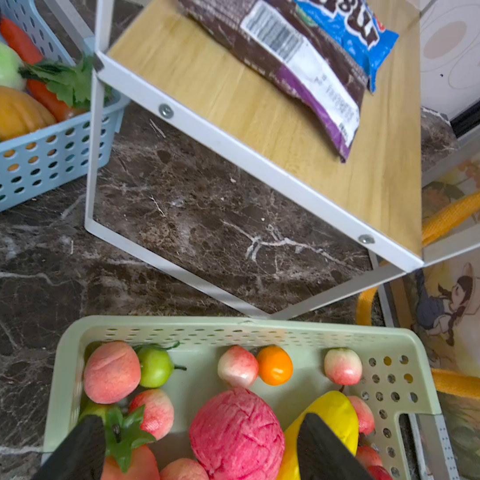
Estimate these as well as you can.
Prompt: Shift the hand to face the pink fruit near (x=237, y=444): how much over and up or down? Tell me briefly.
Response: 2.7cm right and 9.7cm down, roughly.

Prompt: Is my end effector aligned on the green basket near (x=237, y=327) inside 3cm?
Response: No.

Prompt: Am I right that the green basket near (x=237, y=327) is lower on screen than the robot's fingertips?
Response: No.

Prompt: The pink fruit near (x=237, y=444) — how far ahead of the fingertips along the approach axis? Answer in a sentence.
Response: I'd say 6.2cm.

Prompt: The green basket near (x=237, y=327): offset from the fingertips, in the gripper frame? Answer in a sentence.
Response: Move the gripper 2.9cm right, 4.3cm down and 10.7cm forward.

